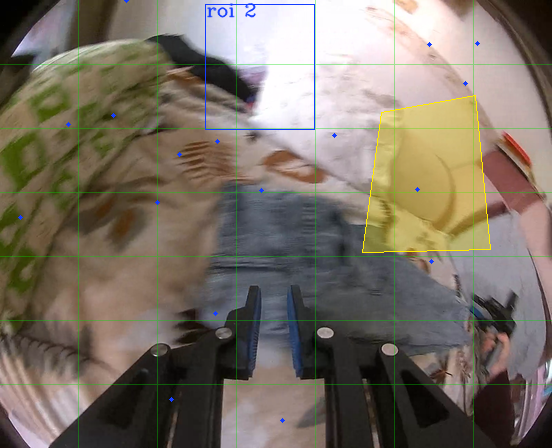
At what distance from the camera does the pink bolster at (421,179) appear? 61.6 cm
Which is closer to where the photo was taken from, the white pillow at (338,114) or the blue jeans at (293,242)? The blue jeans
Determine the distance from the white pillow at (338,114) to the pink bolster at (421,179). 44.5 cm
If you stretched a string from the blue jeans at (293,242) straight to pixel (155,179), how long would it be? 19.0 cm
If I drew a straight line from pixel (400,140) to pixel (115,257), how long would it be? 71.6 cm
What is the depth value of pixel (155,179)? 23.4 cm
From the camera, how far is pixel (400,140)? 51.3 cm
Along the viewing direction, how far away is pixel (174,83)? 34.3 cm
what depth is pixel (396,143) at 50.3 cm
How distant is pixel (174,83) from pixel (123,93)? 17.4 cm
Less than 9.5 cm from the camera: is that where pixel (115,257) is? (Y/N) N
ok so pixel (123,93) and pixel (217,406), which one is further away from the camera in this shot Pixel (123,93)
